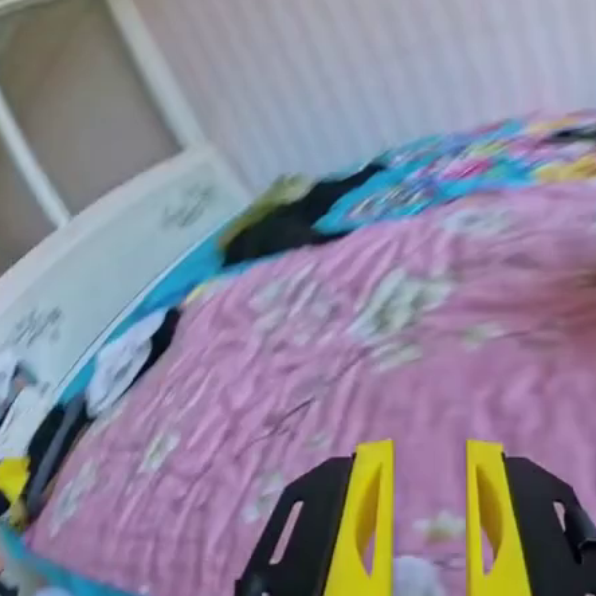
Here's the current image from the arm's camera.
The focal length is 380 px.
Prompt: Estimate the distance that separates the surface at (346, 426) and the surface at (179, 333). Give it in cm. Leave out the unit.
Response: 81.4

Prompt: From the camera, how far is the surface at (240, 402) (cm)? Leave out the unit.
Response: 64.2

Prompt: If I drew a straight line from the surface at (407, 269) to the surface at (395, 114), how long would it be (cm)? Leave out the unit.
Response: 164.2

Prompt: Along the viewing direction, how far away is the surface at (346, 426) (cm)? Leave out the unit.
Response: 44.2

Prompt: How far is the surface at (160, 580) from the surface at (240, 402) (cm)? Leave out the unit.
Response: 31.2

Prompt: What's the depth to the surface at (435, 533) (cm)? Leave out the unit.
Response: 26.0

Prompt: Which is nearer to us in this shot, the surface at (160, 580) or the surface at (179, 333)?
Response: surface at (160, 580)

